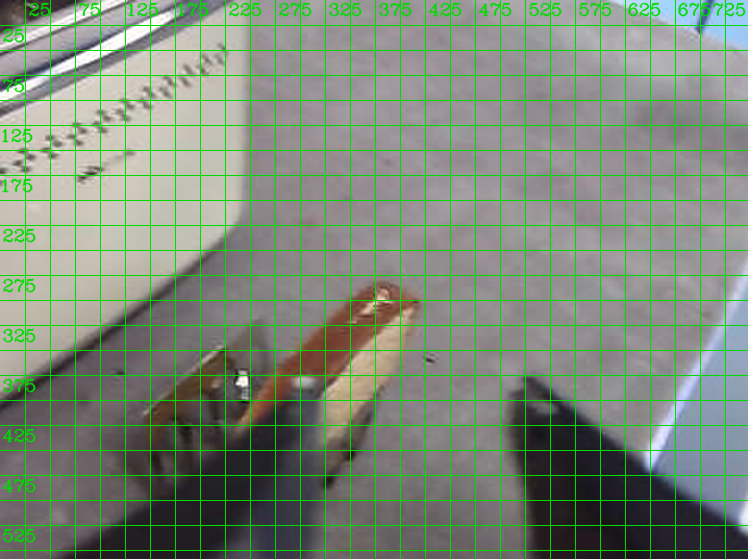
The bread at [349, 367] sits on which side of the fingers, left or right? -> left
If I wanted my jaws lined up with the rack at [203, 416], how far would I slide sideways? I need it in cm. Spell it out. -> eleven centimetres left
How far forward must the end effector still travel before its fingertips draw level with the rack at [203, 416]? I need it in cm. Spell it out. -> thirty centimetres
